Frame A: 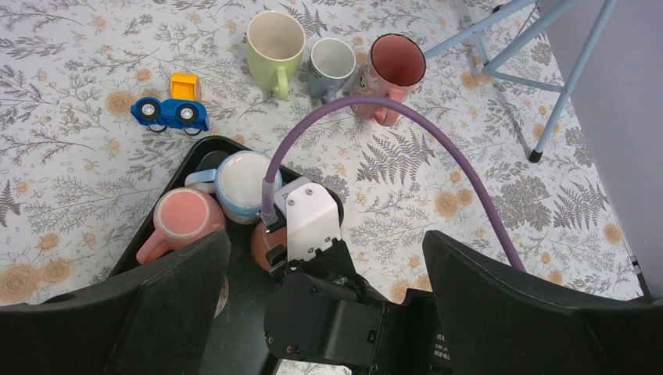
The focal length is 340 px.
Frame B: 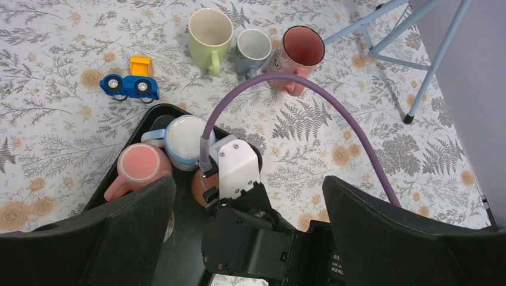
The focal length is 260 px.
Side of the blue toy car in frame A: left.
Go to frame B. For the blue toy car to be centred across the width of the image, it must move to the right.
